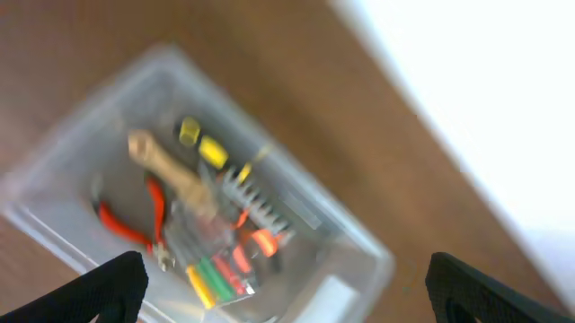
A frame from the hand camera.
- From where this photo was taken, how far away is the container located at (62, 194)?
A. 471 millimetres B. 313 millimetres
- B.
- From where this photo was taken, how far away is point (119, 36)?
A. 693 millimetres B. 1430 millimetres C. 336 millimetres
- C.
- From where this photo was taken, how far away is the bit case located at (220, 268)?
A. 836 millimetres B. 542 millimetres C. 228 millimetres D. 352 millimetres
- D.
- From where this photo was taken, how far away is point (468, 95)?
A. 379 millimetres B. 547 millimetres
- A.
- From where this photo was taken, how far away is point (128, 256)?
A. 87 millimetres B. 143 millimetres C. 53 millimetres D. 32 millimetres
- A.
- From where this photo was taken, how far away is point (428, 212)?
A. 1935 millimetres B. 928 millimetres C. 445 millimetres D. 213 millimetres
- C.
